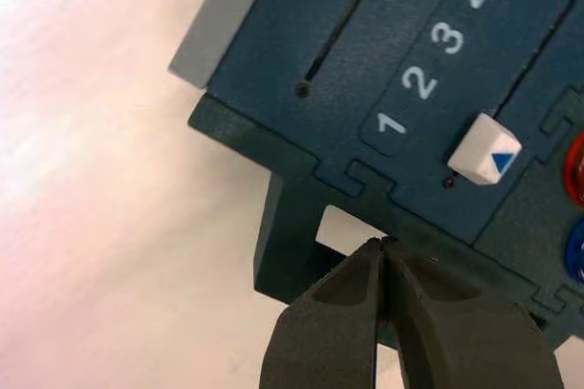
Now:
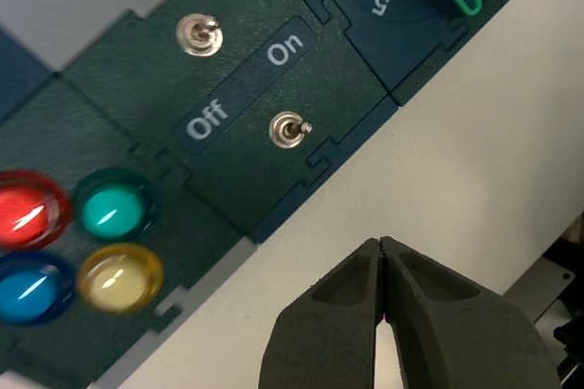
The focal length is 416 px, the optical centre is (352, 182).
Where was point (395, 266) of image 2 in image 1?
on the gripper
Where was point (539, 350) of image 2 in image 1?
on the gripper
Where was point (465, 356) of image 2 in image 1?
on the gripper
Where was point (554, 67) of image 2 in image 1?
out of view
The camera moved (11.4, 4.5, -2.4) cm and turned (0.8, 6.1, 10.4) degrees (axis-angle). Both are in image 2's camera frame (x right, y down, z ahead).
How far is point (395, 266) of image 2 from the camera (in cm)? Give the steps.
Same point in image 1: it moves with the camera, so can't triangulate
Estimated depth ~ 11.3 cm
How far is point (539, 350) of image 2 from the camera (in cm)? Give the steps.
Same point in image 1: it moves with the camera, so can't triangulate
Estimated depth ~ 7.1 cm
